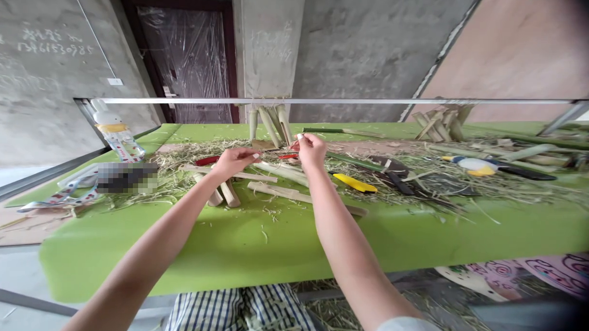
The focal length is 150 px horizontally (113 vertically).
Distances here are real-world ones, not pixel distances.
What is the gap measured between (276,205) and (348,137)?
854mm

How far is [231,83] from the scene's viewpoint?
1.69m

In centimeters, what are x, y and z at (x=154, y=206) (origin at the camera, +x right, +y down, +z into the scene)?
(-31.0, 12.4, 28.3)

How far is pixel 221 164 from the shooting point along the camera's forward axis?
27.1 cm

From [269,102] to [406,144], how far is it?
0.80m

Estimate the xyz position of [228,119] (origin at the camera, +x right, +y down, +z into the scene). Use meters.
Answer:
(-0.893, -0.833, 1.925)

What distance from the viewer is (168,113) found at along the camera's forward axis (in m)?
1.66

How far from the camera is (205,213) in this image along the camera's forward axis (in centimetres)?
28.7

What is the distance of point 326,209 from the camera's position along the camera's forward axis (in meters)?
0.30

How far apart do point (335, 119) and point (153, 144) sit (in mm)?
2650

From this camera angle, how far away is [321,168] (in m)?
0.33

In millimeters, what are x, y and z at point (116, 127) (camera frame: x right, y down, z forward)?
(-577, -165, 377)

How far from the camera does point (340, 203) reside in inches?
12.05

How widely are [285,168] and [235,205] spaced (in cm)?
20.1

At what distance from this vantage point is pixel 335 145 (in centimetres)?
86.7

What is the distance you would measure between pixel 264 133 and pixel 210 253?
2.835ft

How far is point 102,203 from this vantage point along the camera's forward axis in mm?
258

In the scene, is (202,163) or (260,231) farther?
(202,163)

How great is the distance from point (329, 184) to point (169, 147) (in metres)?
0.74

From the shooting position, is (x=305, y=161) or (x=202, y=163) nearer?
(x=305, y=161)
